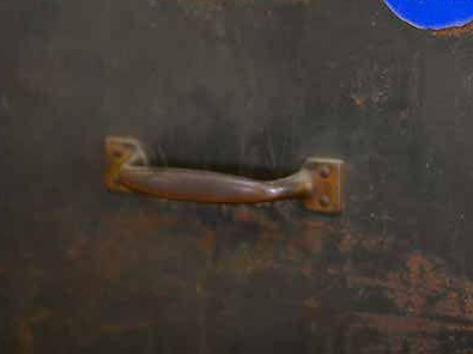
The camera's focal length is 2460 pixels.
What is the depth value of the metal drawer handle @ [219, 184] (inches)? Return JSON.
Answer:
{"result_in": 47.6}
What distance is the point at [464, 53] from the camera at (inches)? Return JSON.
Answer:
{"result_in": 46.4}
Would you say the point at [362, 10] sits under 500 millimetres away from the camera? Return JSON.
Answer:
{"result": false}
